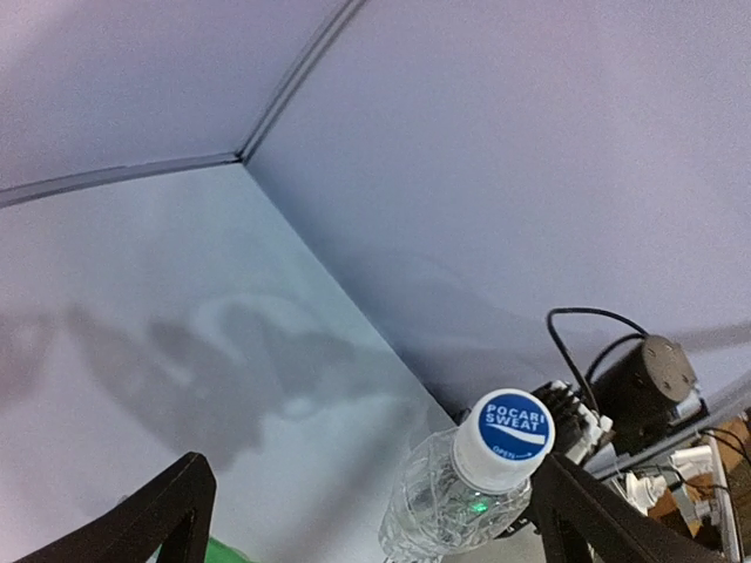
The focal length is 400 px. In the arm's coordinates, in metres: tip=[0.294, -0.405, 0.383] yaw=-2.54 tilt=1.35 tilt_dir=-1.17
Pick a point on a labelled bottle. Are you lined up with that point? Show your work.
Labelled bottle: pixel (462, 487)
Spot straight below the gripper: (117, 539)
Offset right in the picture ≈ 0.049 m
Offset up in the picture ≈ 0.010 m
Picture right, in the arm's axes = (cos(yaw), sin(yaw)) = (cos(-2.54), sin(-2.54)) = (-0.824, -0.566)
Picture up, in the arm's axes = (-sin(yaw), cos(yaw)) = (0.566, -0.824)
Move = offset right × picture right + offset up × picture up = 0.049 × (-0.824, -0.566) + 0.010 × (0.566, -0.824) = (-0.035, -0.036) m
Goal = tip + move = (0.294, -0.405) + (-0.035, -0.036) = (0.259, -0.441) m
Length of the move = √((-0.035)² + (-0.036)²) = 0.050 m
Lined up (within 0.02 m)? 0.050 ≥ 0.02, so no
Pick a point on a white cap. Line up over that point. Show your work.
White cap: pixel (505, 440)
Spot straight below the gripper: (117, 539)
Offset right in the picture ≈ 0.037 m
Offset up in the picture ≈ 0.016 m
Picture right, in the arm's axes = (cos(yaw), sin(yaw)) = (cos(-2.54), sin(-2.54)) = (-0.824, -0.566)
Picture up, in the arm's axes = (-sin(yaw), cos(yaw)) = (0.566, -0.824)
Move = offset right × picture right + offset up × picture up = 0.037 × (-0.824, -0.566) + 0.016 × (0.566, -0.824) = (-0.021, -0.034) m
Goal = tip + move = (0.294, -0.405) + (-0.021, -0.034) = (0.273, -0.439) m
Length of the move = √((-0.021)² + (-0.034)²) = 0.040 m
Lined up before the move (within 0.02 m)? 0.040 ≥ 0.02, so no
